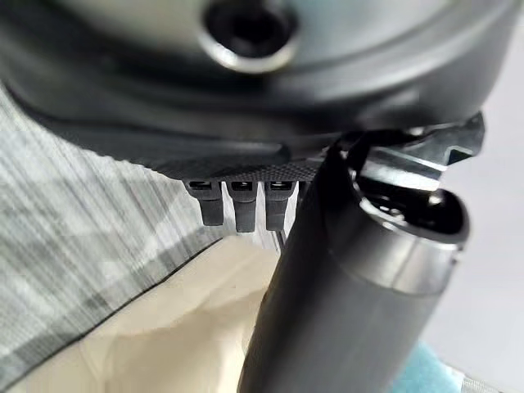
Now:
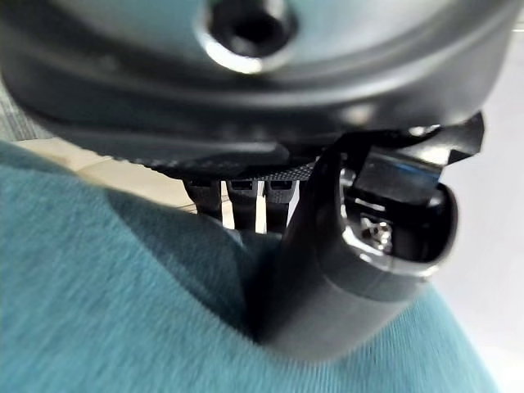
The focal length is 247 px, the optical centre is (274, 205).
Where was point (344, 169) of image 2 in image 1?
moved
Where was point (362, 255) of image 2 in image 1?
moved
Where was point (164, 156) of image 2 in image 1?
on the gripper
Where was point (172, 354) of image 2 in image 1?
out of view
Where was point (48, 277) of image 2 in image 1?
out of view
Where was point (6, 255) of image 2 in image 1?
out of view
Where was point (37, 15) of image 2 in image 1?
on the gripper
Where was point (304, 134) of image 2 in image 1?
on the gripper
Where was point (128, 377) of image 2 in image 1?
out of view
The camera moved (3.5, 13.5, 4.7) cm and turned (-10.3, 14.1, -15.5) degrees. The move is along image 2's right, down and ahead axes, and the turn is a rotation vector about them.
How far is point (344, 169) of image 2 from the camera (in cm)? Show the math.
In image 1: it moved, so can't triangulate
Depth ~ 6.6 cm
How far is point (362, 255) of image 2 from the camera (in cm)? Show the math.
In image 1: it moved, so can't triangulate
Depth ~ 5.8 cm
